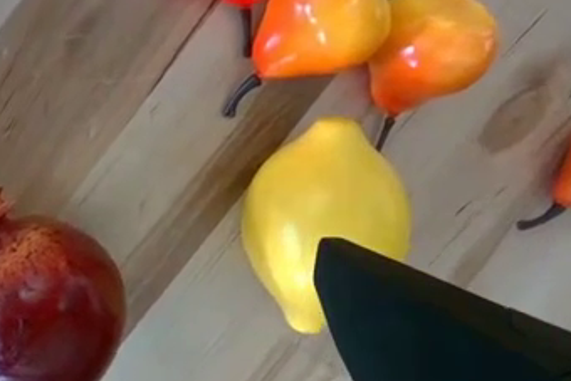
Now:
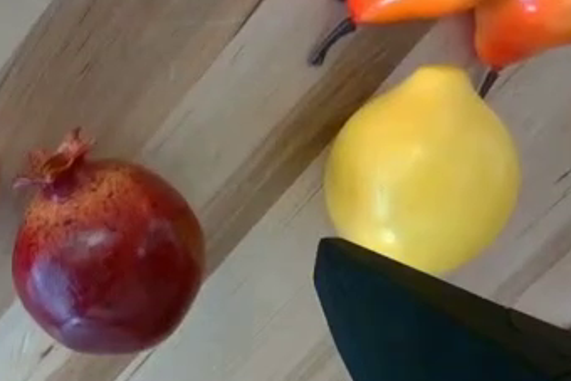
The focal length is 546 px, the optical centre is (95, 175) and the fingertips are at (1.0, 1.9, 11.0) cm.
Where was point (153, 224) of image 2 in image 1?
[72, 282]
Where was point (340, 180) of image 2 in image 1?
[255, 224]
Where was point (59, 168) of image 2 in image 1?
out of view
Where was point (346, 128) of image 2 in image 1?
[259, 175]
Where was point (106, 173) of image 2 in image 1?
[26, 233]
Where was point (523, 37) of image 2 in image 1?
[409, 89]
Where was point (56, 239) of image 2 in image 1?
out of view
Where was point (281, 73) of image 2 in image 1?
[198, 124]
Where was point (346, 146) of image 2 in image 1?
[259, 192]
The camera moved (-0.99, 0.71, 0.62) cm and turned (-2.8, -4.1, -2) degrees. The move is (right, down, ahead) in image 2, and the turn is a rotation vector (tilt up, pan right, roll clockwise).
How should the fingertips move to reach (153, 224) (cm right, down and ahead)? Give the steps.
Match in image 1: (72, 282)
Lens distortion: small
Without the rotation = (72, 282) rotated by (2.8, 4.1, 2) degrees = (108, 254)
Disparity in x = 108 - 153 = -45 px
Pixels from centre = 108 - 95 = 13 px
Depth = (focal length * move right - pixels from centre * move ahead) / disparity = (546 * (-0.99) - 13 * 0.62) / (-45) = (-540.54 - 8.06) / (-45) = -548.6 / (-45) = 12.2 cm
Right of the camera = (x - centre x) * depth / focal length = (153 - 95) * 12.2 / 546 = 1.3 cm
Down from the camera = (y - centre y) * depth / focal length = (224 - 175) * 12.2 / 546 = 1.1 cm
Offset = (right, down, depth) - fingertips = (1.3, 1.1, 12.2) - (1.0, 1.9, 11.0) = (0.3, -0.8, 1.2) cm
Between the fingers? maybe
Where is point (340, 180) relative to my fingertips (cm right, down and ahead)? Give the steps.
Match in image 1: (255, 224)
Lens distortion: small
Without the rotation = (255, 224) rotated by (2.8, 4.1, 2) degrees = (296, 204)
Disparity in x = 296 - 340 = -44 px
Pixels from centre = 296 - 95 = 201 px
Depth = (focal length * move right - pixels from centre * move ahead) / disparity = (546 * (-0.99) - 201 * 0.62) / (-44) = (-540.54 - 124.62) / (-44) = -665.16 / (-44) = 15.1 cm
Right of the camera = (x - centre x) * depth / focal length = (340 - 95) * 15.1 / 546 = 6.8 cm
Down from the camera = (y - centre y) * depth / focal length = (180 - 175) * 15.1 / 546 = 0.1 cm
Offset = (right, down, depth) - fingertips = (6.8, 0.1, 15.1) - (1.0, 1.9, 11.0) = (5.8, -1.8, 4.1) cm
Between the fingers? no
